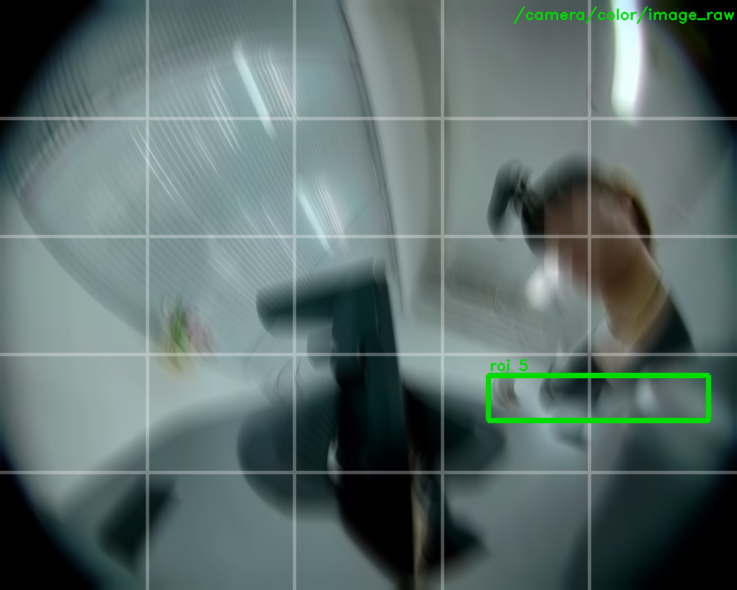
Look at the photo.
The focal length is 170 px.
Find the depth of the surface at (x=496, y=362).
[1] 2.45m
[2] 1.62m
1
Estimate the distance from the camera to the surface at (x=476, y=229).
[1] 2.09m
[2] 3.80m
1
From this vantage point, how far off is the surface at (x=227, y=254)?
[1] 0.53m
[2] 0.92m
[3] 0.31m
1
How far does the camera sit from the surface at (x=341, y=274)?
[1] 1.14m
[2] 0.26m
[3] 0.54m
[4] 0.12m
1
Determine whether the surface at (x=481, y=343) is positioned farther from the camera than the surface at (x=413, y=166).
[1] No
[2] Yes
2
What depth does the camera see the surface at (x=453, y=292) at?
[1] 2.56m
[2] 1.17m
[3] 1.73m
1
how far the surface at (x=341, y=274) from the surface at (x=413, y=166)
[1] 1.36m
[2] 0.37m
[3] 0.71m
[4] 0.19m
1
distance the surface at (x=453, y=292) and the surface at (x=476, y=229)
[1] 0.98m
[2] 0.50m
1
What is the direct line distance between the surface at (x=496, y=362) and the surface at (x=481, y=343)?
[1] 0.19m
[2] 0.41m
2
